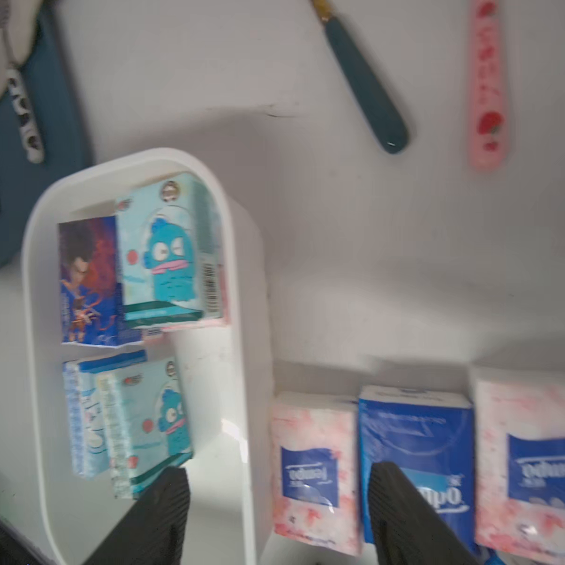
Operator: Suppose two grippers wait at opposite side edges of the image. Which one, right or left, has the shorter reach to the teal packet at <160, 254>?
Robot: left
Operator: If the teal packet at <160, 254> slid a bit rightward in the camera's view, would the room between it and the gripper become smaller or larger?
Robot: smaller
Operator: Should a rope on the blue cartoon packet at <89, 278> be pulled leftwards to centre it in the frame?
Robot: no
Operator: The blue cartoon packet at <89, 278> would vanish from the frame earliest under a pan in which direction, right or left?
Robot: right
